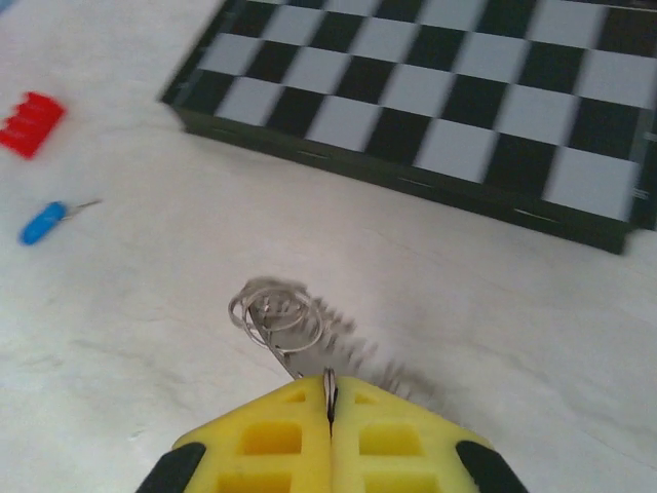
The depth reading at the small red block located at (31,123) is 38.6 cm.
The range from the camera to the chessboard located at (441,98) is 27.6 cm.
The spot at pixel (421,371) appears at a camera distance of 25.4 cm.
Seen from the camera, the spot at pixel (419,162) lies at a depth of 26.2 cm.
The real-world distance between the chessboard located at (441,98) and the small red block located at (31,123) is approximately 38.0 cm.
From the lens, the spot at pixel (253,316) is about 28.6 cm away.
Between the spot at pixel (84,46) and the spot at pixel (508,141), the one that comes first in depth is the spot at pixel (508,141).
